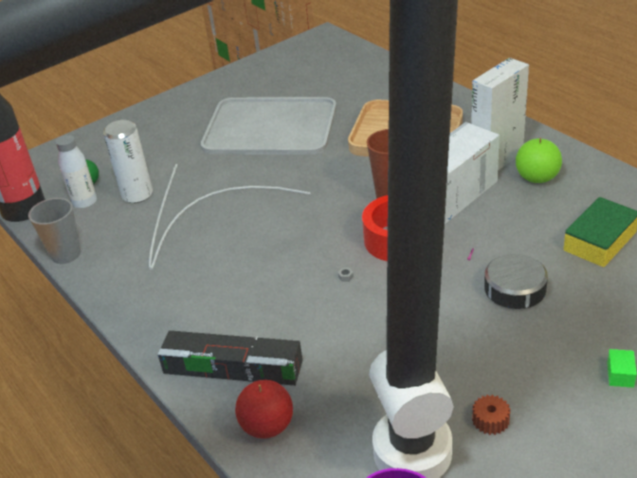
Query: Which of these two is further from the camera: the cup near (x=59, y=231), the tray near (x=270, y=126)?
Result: The tray.
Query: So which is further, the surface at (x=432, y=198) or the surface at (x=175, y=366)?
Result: The surface at (x=175, y=366).
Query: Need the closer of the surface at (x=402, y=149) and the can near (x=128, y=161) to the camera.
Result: The surface at (x=402, y=149).
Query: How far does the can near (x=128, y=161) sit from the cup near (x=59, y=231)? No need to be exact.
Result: 17 centimeters.
